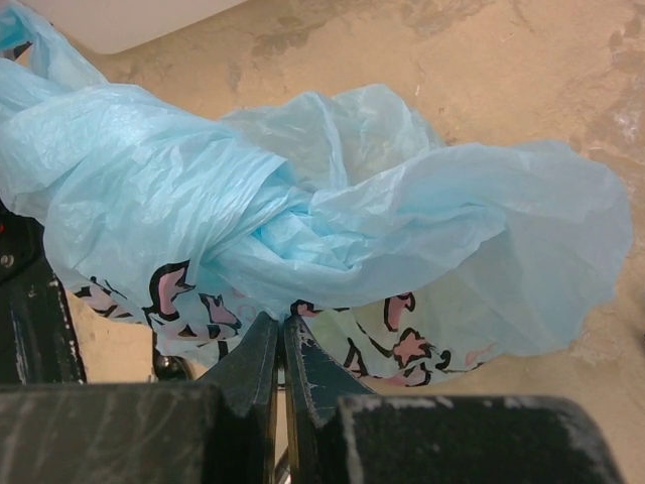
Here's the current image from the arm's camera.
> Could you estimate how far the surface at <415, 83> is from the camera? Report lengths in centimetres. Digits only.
35.3
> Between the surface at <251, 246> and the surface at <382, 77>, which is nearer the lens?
surface at <251, 246>
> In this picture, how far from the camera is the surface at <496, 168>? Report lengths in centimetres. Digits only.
13.6
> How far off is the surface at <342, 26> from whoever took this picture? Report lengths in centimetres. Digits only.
39.3
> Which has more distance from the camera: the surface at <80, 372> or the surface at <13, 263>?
surface at <13, 263>
